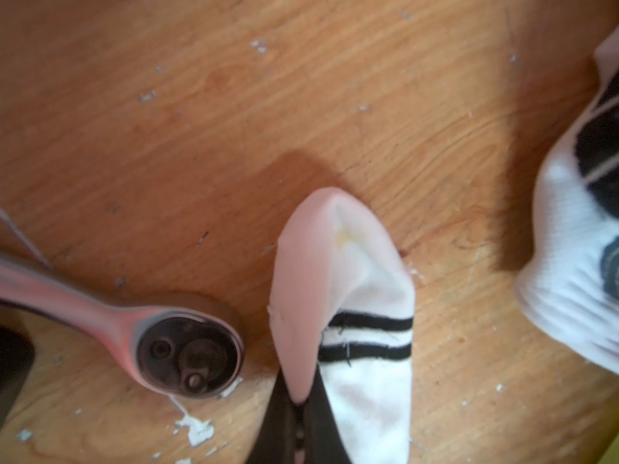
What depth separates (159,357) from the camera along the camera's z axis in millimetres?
78

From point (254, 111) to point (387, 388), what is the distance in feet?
0.34

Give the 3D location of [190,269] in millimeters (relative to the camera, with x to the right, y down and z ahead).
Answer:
(-40, 12, 85)

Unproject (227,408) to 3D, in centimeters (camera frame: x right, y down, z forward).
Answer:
(-3.1, 6.1, 9.7)

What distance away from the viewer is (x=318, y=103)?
0.08 m

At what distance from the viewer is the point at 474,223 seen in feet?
0.33

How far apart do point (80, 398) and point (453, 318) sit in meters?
0.14

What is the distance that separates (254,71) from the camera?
7.8 cm

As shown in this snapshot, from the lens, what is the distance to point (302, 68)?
8.0cm

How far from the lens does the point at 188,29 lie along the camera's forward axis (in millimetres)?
72

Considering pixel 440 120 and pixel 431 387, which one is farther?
pixel 431 387

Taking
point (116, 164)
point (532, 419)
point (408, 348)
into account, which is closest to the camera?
point (116, 164)

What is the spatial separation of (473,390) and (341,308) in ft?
0.24

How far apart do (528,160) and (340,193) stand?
2.89 inches

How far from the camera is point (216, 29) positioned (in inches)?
2.90

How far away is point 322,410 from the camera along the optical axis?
71mm

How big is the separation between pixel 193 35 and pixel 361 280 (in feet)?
0.29

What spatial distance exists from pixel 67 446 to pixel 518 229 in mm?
181

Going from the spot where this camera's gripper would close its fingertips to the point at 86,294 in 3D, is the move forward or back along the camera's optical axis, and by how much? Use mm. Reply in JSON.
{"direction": "back", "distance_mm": 20}

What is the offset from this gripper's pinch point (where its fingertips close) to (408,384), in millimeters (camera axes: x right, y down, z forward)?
(42, 7, 7)

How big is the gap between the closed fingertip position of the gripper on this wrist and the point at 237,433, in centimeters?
3.4

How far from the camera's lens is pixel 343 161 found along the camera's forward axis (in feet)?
0.29

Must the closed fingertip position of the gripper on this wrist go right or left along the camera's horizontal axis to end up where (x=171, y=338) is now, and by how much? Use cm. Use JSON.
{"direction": "left", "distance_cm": 3.7}

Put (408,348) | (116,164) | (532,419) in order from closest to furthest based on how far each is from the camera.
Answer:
(116,164)
(408,348)
(532,419)

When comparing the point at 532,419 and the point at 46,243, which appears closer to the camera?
the point at 46,243

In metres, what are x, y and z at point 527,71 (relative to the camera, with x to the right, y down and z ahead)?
(0.076, -0.053, 0.093)
